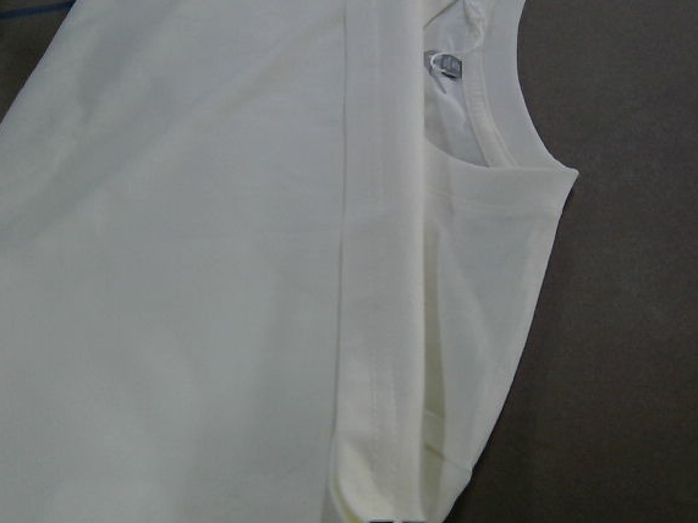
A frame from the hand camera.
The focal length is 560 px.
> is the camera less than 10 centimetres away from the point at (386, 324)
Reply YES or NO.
NO
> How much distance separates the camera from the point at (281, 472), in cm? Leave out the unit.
21.0
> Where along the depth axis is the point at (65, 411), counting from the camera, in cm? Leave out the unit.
24.2
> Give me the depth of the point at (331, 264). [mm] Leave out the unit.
255
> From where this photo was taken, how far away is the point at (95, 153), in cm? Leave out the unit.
33.4
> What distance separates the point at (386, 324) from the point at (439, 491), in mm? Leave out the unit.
63
